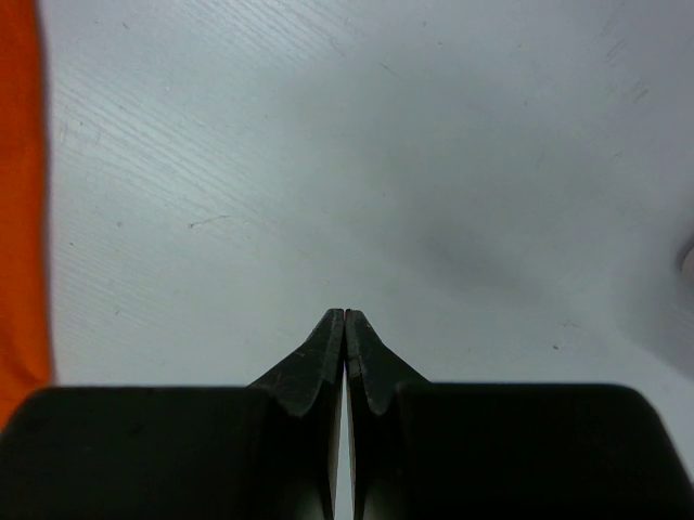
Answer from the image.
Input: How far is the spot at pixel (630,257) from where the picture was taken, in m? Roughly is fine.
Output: 0.23 meters
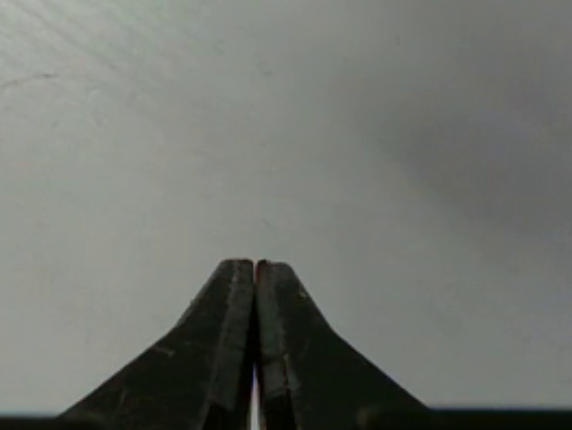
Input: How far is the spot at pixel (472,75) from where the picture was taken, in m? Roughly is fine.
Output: 0.20 meters
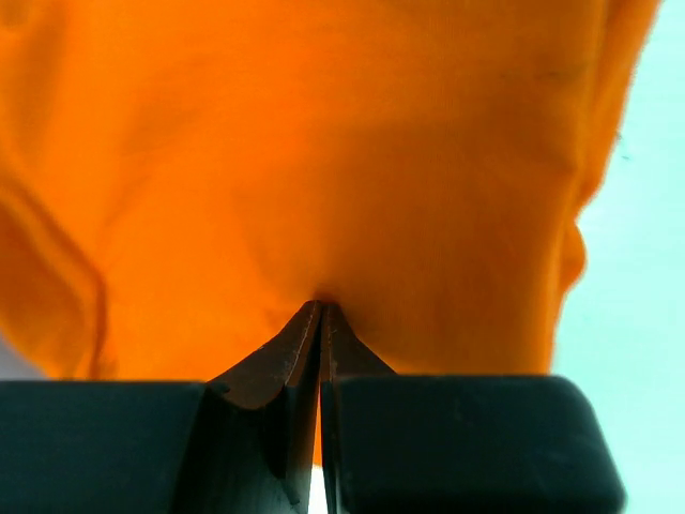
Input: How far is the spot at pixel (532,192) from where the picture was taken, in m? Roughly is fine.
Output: 0.12 meters
